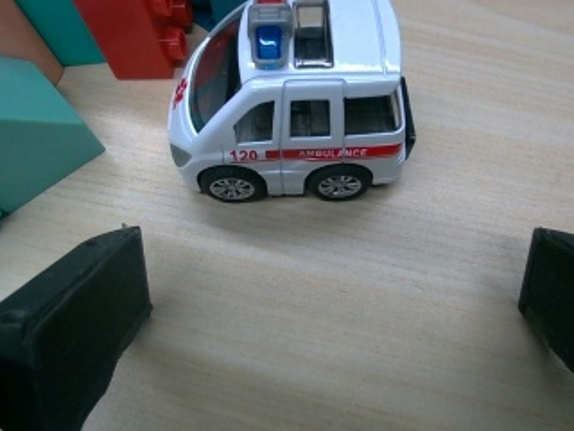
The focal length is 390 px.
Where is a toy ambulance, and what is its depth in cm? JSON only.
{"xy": [289, 123], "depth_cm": 8.5}
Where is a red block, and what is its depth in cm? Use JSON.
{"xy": [137, 27], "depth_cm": 11.1}
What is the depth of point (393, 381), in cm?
8.9
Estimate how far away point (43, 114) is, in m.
0.099
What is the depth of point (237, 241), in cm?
10.5
